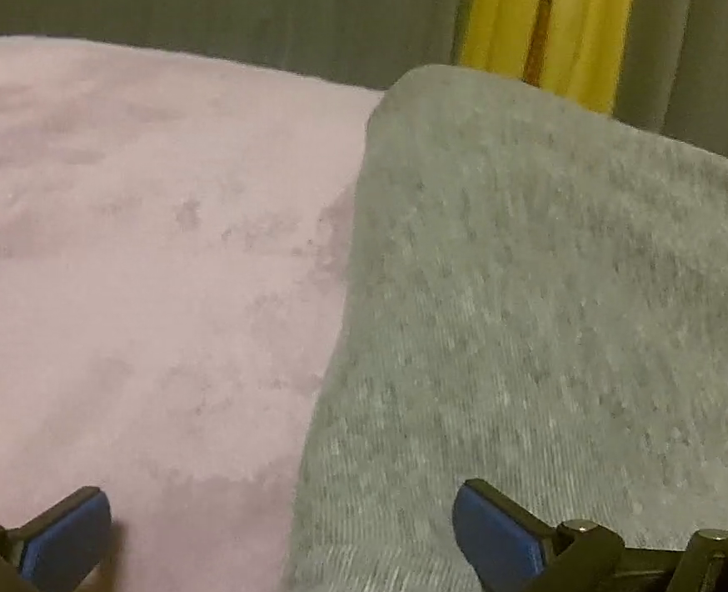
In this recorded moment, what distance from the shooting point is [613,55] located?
3.177 ft

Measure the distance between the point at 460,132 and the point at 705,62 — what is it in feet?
3.242

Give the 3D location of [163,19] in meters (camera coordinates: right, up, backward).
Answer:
(-0.397, 0.583, -1.162)

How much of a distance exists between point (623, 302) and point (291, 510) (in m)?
0.128

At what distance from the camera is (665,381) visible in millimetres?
174

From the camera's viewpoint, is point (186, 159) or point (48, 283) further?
point (186, 159)

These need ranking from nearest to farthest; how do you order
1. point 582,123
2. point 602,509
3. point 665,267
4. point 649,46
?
point 602,509 < point 665,267 < point 582,123 < point 649,46

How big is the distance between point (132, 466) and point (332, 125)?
28.6 centimetres

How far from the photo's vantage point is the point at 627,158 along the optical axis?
265mm

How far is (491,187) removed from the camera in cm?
22.9

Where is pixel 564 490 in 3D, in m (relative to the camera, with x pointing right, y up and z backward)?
(0.049, -0.046, -0.141)

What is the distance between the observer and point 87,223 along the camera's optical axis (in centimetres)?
27.1

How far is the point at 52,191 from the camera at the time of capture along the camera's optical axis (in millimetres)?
292

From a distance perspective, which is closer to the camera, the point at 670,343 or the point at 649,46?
the point at 670,343

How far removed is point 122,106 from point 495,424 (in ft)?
1.115

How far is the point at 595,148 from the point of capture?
0.864 ft

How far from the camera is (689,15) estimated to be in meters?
0.923
